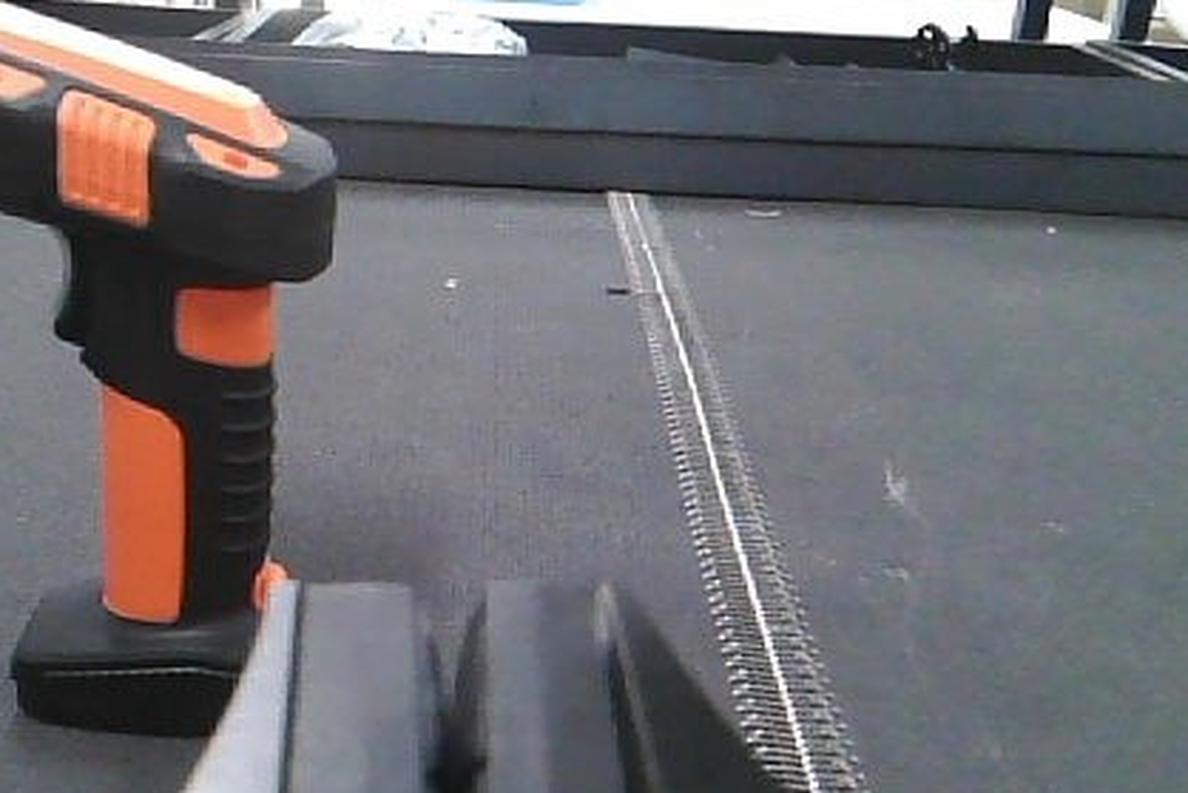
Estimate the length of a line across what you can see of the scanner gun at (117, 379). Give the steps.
True span ≈ 17.7 cm
Endpoints: (117, 41), (117, 726)
Span in the image = 726 − 41 = 685 px
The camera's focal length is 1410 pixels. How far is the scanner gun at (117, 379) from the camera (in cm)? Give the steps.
Distance from the camera = focal length × true span / span in the image = 1410 × 17.7 / 685 = 36.4 cm
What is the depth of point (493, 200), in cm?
90.2
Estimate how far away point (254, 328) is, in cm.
34.9
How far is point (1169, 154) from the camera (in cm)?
91.2
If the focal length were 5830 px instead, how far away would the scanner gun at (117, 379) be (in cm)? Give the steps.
Distance from the camera = focal length × true span / span in the image = 5830 × 17.7 / 685 = 150.6 cm
